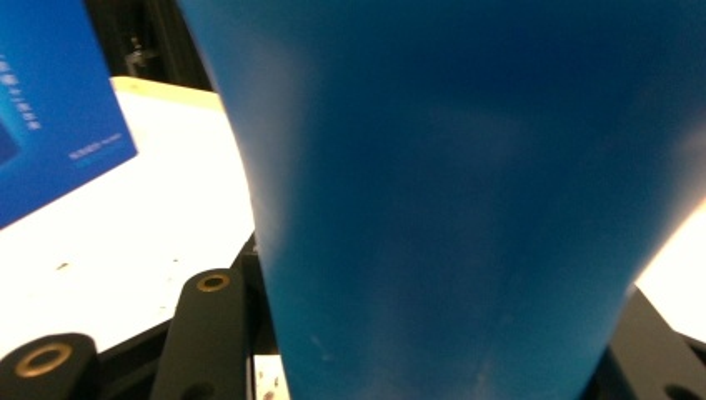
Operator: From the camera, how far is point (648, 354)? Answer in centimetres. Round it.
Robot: 6
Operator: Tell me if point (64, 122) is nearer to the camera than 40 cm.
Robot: Yes
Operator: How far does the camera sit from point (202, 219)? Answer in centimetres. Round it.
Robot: 29
